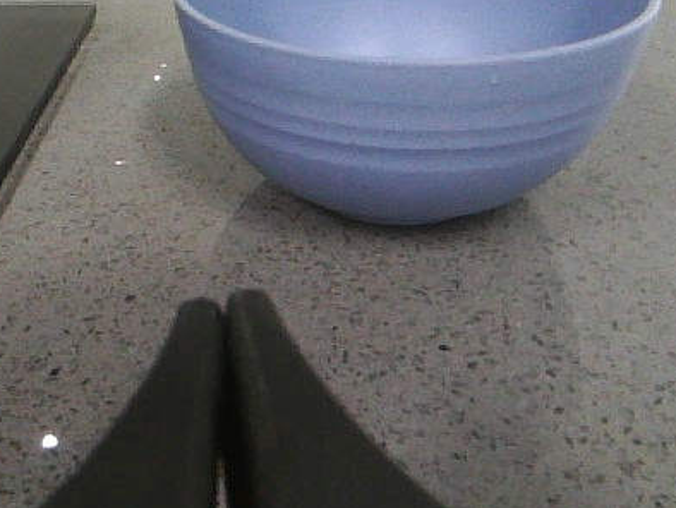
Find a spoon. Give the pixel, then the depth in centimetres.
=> I can't answer that: there isn't a spoon in the photo.
Where in the image do you see the blue ribbed bowl, and how far from the camera (in centimetres)?
=> (x=421, y=64), 21 centimeters
